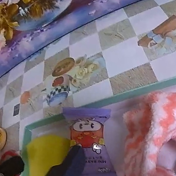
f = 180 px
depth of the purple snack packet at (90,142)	20 centimetres
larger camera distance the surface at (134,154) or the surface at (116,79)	the surface at (116,79)
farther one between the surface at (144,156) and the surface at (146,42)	the surface at (146,42)
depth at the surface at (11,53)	44 centimetres
